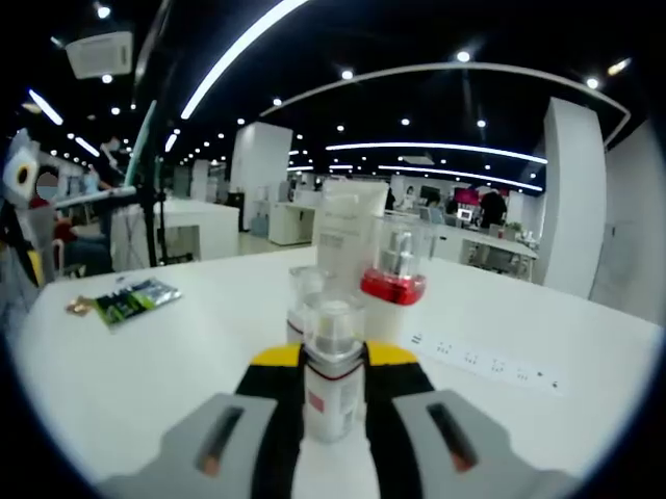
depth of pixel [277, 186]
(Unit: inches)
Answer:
Estimated at 159.9 inches.
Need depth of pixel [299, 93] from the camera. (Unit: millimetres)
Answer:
I'd estimate 3031 millimetres.
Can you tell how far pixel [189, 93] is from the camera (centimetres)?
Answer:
It's about 244.8 centimetres away.
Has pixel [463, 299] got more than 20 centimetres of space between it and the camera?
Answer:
yep
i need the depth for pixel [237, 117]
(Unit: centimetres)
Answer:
Approximately 388.2 centimetres.
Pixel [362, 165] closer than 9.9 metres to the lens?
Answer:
yep
